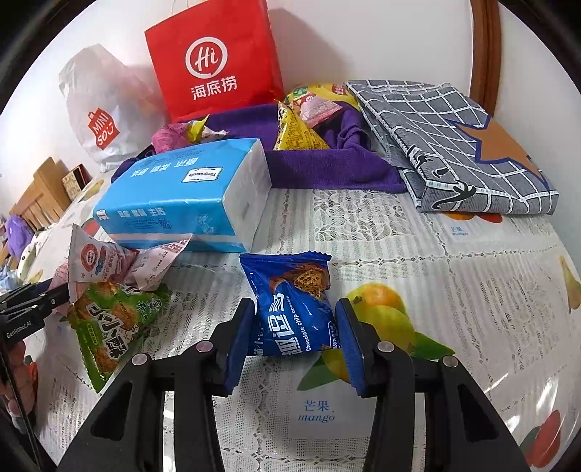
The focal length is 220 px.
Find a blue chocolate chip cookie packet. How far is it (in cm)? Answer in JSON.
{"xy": [294, 305], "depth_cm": 10.9}
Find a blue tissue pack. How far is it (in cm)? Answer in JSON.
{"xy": [189, 196], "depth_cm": 12.4}
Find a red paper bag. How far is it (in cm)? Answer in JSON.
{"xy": [214, 62], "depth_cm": 26.7}
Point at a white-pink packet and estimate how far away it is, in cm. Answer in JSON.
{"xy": [105, 261], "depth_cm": 10.3}
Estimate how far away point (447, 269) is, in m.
0.132
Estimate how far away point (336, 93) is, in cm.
33.4
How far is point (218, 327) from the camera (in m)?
0.090
